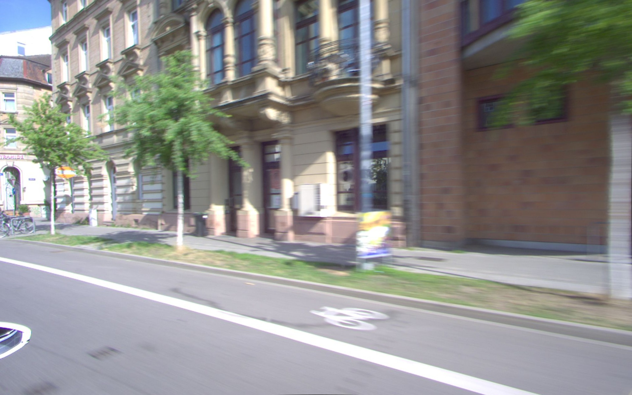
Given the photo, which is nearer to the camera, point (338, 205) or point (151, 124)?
point (151, 124)

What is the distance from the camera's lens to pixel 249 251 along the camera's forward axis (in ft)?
30.7

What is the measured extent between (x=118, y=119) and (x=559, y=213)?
1248 centimetres

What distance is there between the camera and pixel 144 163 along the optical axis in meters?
9.34

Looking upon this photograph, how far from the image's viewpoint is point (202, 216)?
12.8m

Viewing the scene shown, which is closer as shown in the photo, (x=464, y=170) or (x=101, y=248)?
(x=464, y=170)

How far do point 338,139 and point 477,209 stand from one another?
471 centimetres

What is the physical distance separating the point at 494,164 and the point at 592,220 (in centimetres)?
249

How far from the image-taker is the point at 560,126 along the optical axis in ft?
26.3

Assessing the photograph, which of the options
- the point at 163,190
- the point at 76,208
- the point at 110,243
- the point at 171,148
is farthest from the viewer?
the point at 76,208

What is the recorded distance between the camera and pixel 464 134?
901cm

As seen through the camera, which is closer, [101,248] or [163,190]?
[101,248]

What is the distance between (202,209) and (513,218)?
11.5 m

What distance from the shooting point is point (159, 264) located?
8552mm

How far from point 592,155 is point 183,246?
11165 mm

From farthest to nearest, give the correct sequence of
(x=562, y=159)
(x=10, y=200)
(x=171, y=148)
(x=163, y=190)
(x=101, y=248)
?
1. (x=10, y=200)
2. (x=163, y=190)
3. (x=101, y=248)
4. (x=171, y=148)
5. (x=562, y=159)

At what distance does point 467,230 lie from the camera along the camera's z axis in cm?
923

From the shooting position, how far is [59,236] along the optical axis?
14754mm

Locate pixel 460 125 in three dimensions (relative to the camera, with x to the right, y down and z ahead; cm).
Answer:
(376, -197, 846)

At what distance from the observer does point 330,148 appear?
34.1 ft

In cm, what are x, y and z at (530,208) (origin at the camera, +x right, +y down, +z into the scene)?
(554, 13, 838)

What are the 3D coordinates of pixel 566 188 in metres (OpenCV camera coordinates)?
(6.15, -0.37, 7.96)

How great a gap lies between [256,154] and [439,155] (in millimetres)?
6698
